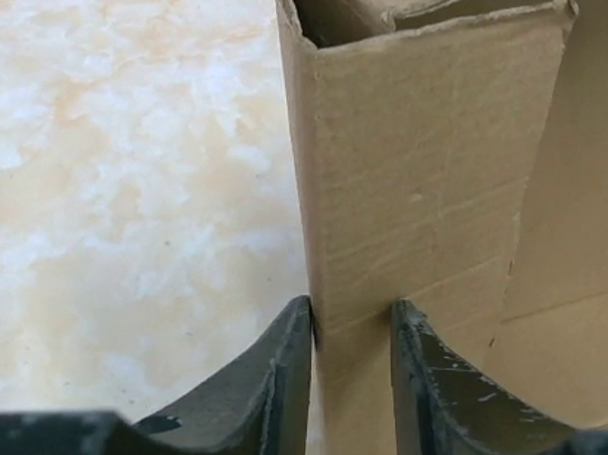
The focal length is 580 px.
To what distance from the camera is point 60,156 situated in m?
0.32

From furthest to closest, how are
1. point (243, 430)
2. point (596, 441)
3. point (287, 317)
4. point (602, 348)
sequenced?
point (602, 348) → point (287, 317) → point (243, 430) → point (596, 441)

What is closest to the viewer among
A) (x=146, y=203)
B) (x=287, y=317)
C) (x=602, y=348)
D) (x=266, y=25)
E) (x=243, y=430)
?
(x=243, y=430)

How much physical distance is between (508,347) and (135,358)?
16.6cm

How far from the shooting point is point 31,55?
0.36 m

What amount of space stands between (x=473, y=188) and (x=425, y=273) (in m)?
0.03

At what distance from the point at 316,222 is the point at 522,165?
0.05 metres

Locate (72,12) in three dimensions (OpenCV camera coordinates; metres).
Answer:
(-0.150, -0.141, 0.390)

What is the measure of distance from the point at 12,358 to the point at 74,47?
20.6cm

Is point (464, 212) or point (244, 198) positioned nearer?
point (464, 212)

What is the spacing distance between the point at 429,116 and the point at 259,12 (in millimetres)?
324

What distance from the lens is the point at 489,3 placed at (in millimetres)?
113

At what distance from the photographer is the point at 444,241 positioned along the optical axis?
0.456 ft

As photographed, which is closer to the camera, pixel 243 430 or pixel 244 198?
pixel 243 430

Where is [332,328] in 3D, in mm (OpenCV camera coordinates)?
(7, 25, 141)

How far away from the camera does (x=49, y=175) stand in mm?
311

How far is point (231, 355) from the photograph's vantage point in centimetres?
25.9

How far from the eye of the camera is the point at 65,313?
26.6 centimetres

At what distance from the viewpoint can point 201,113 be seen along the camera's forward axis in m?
0.34

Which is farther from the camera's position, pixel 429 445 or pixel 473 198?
pixel 473 198

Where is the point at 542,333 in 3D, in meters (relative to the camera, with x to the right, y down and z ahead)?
(0.110, 0.049, 0.255)

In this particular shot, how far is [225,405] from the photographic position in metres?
0.08

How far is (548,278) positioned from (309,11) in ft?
0.58
